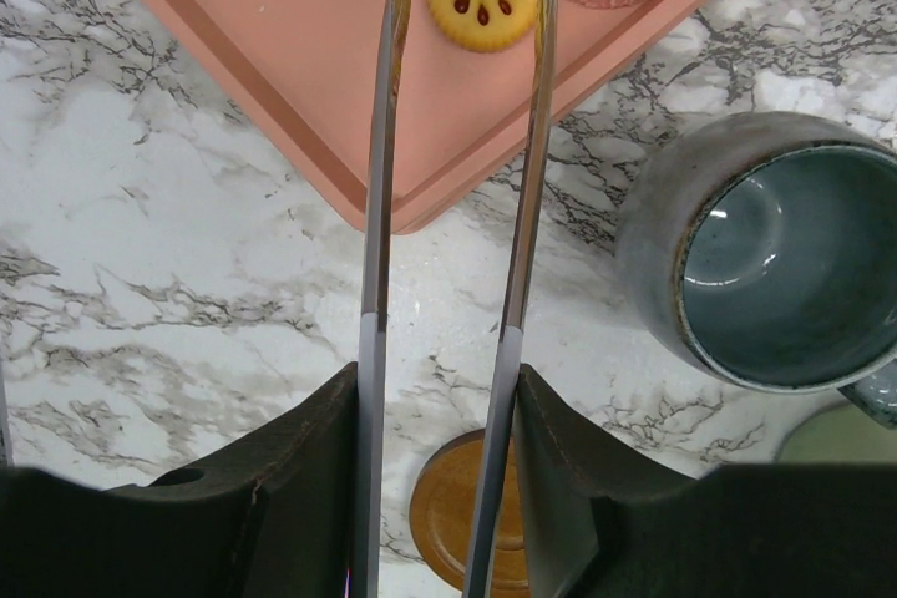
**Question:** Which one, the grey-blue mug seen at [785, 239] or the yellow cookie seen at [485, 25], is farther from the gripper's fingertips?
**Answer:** grey-blue mug

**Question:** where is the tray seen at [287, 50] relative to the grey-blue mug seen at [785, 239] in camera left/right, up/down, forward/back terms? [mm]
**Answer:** left: 213, up: 78 and back: 9

